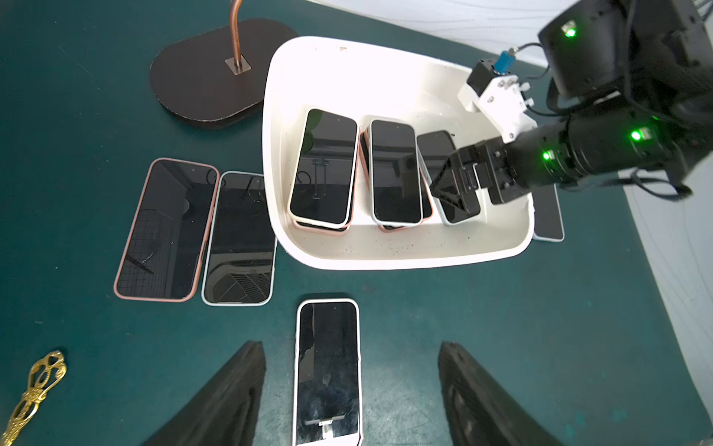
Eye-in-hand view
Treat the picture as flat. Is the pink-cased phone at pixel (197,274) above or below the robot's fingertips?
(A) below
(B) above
(B) above
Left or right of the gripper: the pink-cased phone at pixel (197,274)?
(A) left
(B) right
(A) left
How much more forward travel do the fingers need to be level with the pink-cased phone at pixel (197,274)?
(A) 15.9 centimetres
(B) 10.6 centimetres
(A) 15.9 centimetres
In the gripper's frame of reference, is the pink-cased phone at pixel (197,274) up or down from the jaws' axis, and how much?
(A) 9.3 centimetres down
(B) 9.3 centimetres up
(A) 9.3 centimetres down
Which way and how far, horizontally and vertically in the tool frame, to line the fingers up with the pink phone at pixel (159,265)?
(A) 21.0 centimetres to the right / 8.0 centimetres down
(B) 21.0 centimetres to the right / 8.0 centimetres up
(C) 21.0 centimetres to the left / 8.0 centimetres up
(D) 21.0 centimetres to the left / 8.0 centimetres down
(D) 21.0 centimetres to the left / 8.0 centimetres down
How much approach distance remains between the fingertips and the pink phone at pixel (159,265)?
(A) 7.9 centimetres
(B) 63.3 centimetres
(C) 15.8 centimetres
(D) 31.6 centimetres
(C) 15.8 centimetres
